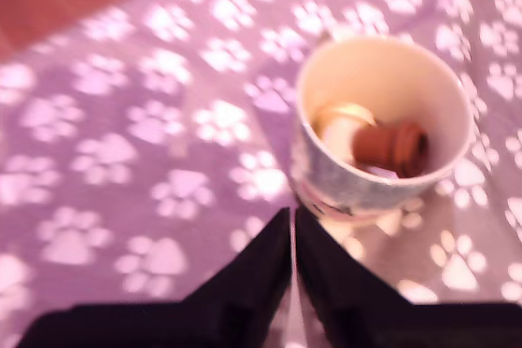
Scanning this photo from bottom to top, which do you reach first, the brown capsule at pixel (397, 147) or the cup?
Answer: the brown capsule
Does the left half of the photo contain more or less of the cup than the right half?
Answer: less
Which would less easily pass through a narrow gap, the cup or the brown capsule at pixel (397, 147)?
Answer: the cup
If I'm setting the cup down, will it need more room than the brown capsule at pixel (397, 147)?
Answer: yes
